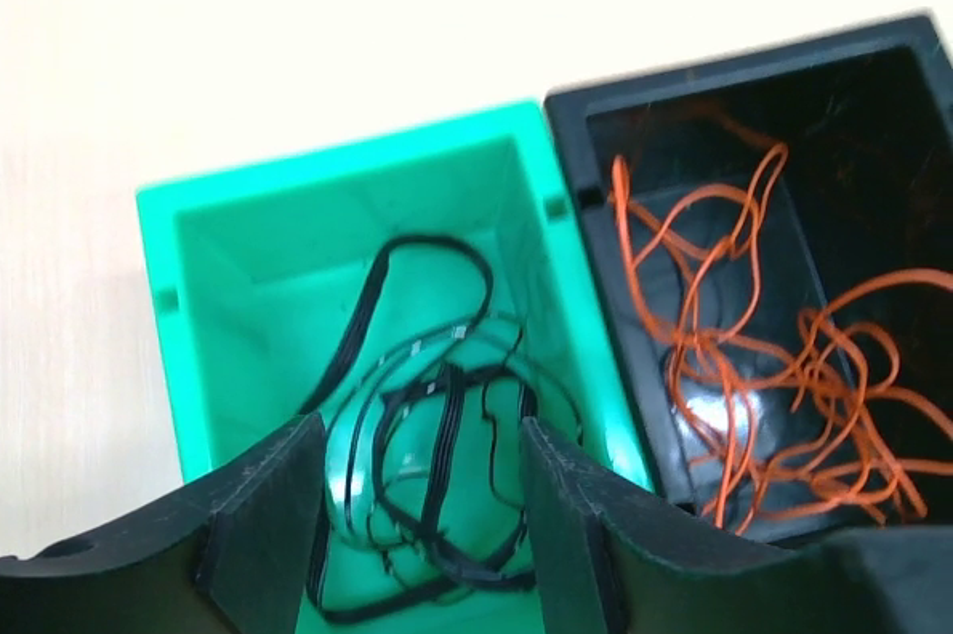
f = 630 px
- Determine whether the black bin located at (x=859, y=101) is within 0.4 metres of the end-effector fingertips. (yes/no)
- yes
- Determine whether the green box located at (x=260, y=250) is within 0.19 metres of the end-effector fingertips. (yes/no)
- yes
